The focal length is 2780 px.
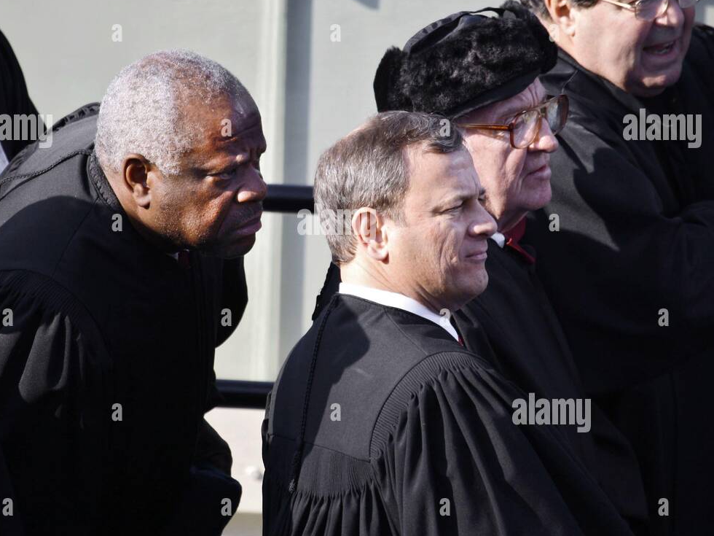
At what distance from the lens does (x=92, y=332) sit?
18.7ft

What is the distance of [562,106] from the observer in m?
6.44

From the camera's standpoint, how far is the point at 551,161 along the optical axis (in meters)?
6.74

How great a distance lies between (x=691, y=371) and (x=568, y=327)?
0.42 metres

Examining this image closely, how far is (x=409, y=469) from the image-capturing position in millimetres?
4846

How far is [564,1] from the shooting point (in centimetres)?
706

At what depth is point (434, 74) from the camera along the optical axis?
6.26 meters

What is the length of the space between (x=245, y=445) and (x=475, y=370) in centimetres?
426

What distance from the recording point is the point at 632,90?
278 inches

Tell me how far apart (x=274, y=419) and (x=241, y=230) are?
1.73 ft

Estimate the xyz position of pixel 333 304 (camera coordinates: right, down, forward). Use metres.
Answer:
(-0.05, 0.07, 5.43)

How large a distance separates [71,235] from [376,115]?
2.42ft

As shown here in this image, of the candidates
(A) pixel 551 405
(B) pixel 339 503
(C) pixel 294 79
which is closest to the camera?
(B) pixel 339 503

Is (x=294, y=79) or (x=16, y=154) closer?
(x=16, y=154)

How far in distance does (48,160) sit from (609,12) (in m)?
1.50

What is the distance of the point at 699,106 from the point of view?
7.22m

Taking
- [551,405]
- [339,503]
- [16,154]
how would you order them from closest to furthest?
1. [339,503]
2. [551,405]
3. [16,154]

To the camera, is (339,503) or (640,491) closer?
(339,503)

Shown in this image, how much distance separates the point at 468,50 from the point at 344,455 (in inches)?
60.1

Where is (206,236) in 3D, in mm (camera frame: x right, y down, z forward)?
(-313, -65, 5783)

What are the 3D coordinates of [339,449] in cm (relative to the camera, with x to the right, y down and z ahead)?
(-3, 33, 504)

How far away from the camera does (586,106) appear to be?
272 inches
